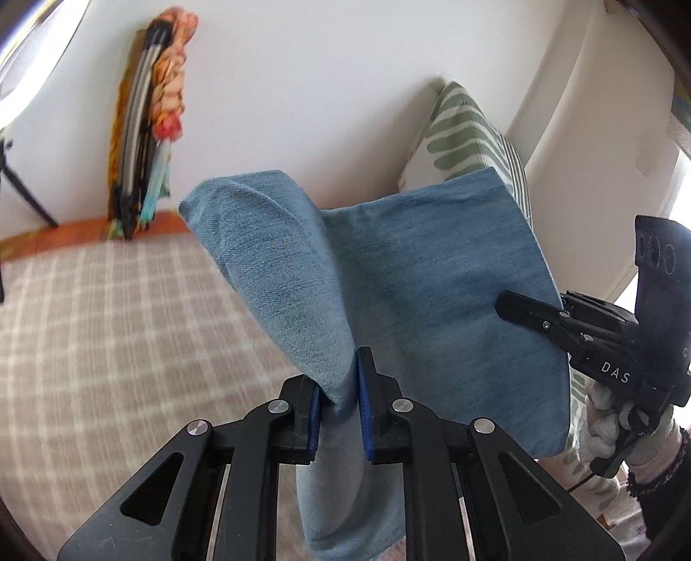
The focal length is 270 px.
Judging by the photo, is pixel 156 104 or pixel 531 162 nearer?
pixel 156 104

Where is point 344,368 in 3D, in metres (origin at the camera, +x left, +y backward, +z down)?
(-0.002, -0.101, 0.032)

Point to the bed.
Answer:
(108, 328)

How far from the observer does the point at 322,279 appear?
0.118 m

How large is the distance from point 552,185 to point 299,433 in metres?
1.472

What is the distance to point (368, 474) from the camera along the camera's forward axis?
0.366ft

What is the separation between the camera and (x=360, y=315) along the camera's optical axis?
16.5 cm

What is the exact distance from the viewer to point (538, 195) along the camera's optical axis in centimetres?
100.9

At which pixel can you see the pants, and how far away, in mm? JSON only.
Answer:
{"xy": [410, 294], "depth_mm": 171}

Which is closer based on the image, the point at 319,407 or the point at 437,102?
the point at 319,407

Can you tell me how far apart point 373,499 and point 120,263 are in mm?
361

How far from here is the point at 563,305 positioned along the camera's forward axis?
5.78 inches

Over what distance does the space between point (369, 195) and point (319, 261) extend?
562 millimetres

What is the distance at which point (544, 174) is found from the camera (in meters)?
0.952

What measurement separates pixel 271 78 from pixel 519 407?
497 millimetres

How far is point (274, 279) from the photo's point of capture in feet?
0.332

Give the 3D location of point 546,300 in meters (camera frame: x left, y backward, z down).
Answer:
(-0.139, -0.141, 0.010)

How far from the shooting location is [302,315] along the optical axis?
0.327 feet

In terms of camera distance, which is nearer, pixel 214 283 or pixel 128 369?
pixel 128 369
